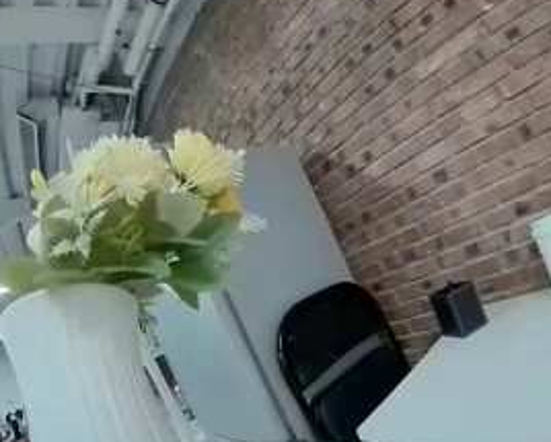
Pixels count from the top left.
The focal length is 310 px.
(1) Could you tell me how far apart the surface at 356,272 and the surface at 266,95 really are? Answer in millimeters. Digits only.
Solution: 821
(2) Report the depth value at the surface at 356,272. Answer in millimeters. Digits only.
Solution: 1129
(3) I'm trying to tell which is farther from the camera, the surface at 299,346 or the surface at 307,175.
Solution: surface at 307,175
(4) Camera-to-surface at 266,95 range? Answer in millimeters. Digits only.
Solution: 1325
(5) What's the depth to the surface at 323,48? Answer in millimeters. Digits only.
Solution: 1090
(6) How far from the camera would you say the surface at 535,95 is? Answer in millimeters. Digits only.
Solution: 646
